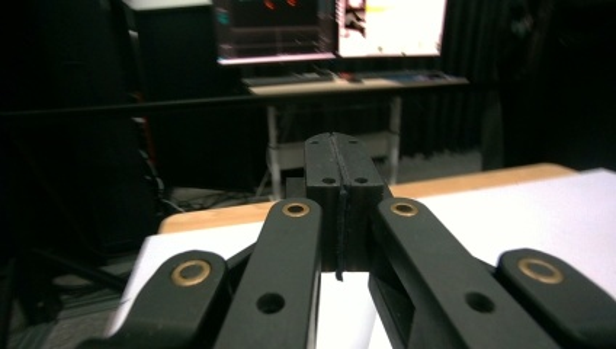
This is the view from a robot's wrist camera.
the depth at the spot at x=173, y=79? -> ~195.6 centimetres
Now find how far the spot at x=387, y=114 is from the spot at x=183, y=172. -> ~160.2 centimetres
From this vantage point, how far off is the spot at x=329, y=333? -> ~27.2 centimetres
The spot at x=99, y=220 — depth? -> ~138.5 centimetres
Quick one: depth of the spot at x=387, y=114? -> ~250.3 centimetres
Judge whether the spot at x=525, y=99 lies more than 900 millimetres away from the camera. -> Yes
